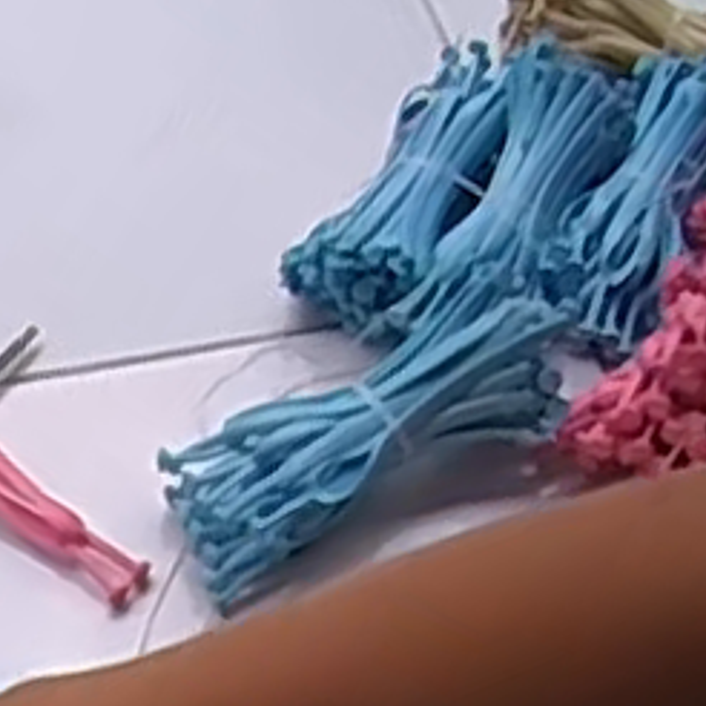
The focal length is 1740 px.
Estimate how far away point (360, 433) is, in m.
0.85
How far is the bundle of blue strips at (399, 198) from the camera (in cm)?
101.3
